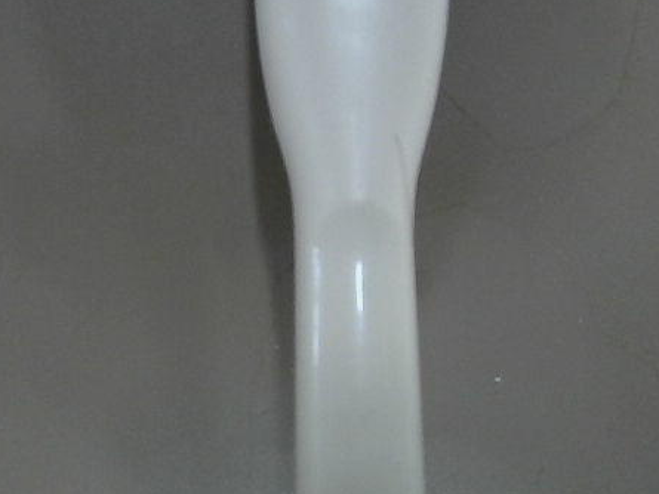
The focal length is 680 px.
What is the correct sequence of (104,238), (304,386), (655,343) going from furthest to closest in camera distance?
1. (655,343)
2. (104,238)
3. (304,386)

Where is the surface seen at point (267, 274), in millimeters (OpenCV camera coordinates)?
(-19, 8, 210)

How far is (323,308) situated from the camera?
139mm

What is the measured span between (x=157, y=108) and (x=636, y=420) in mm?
183

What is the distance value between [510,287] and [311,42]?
0.355 ft

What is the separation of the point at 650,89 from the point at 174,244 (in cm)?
14.8

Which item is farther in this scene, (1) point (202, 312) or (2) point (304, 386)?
(1) point (202, 312)

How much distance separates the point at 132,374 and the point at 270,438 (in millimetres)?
49

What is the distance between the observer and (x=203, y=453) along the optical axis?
22.5 centimetres

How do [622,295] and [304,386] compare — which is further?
[622,295]

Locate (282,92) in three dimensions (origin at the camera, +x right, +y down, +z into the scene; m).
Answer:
(-0.011, -0.034, 0.150)

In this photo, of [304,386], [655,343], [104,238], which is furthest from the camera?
[655,343]

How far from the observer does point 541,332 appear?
221mm

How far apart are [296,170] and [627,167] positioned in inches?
4.48

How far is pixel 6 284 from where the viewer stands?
0.205 m

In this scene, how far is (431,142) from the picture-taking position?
0.203 m

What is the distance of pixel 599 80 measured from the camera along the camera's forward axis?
20.1 cm

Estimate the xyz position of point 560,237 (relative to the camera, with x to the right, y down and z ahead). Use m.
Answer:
(0.070, -0.003, 0.213)

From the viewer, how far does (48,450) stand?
0.726ft

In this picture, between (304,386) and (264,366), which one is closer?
(304,386)

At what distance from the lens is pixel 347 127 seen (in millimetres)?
145

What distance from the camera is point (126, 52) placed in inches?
7.47

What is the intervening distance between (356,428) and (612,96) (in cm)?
12.9
